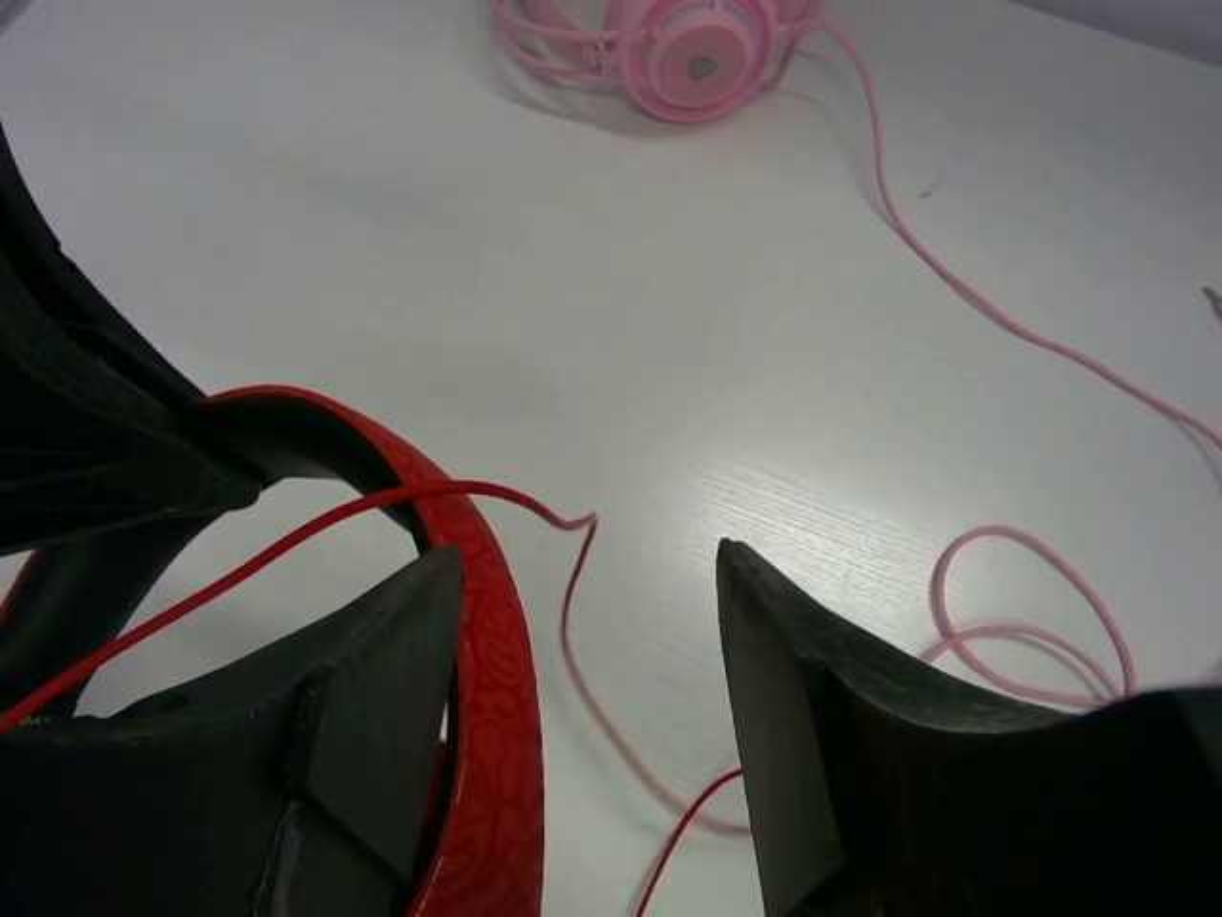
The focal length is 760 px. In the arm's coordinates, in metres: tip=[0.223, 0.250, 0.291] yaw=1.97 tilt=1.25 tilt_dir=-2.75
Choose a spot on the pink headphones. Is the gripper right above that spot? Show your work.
Pink headphones: pixel (690, 58)
Where the gripper would land: (606, 687)
Gap right in the image ≈ 0.055 m
Gap up in the image ≈ 0.354 m
Image right, in the arm's axes = (cos(yaw), sin(yaw)) = (cos(1.97), sin(1.97)) = (-0.389, 0.921)
Image up, in the arm's axes = (-sin(yaw), cos(yaw)) = (-0.921, -0.389)
Move = gap right * image right + gap up * image up = 0.055 * (-0.389, 0.921) + 0.354 * (-0.921, -0.389) = (-0.347, -0.087) m
Goal = tip + move = (0.223, 0.250) + (-0.347, -0.087) = (-0.124, 0.163) m
Length of the move = sqrt((-0.347)^2 + (-0.087)^2) = 0.358 m
Lined up (within 0.02 m)? 0.358 >= 0.02, so no
